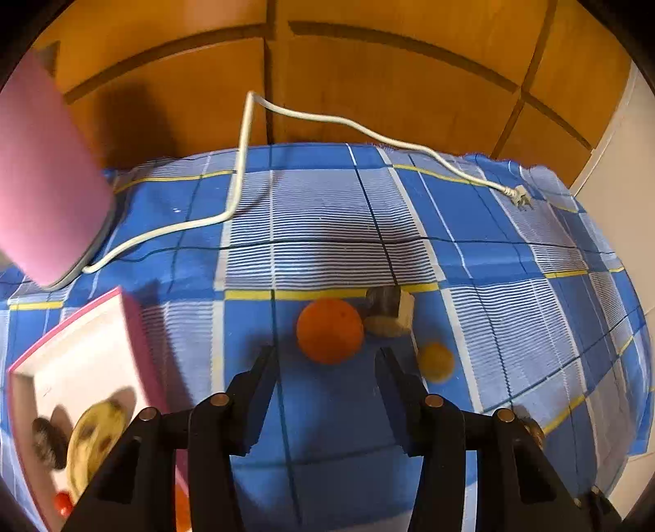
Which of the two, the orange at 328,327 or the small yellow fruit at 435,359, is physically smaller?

The small yellow fruit.

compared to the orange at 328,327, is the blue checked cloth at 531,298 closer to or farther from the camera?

Farther.

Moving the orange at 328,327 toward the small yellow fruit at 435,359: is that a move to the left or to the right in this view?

Right.

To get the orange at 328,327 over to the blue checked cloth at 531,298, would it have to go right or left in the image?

Right.

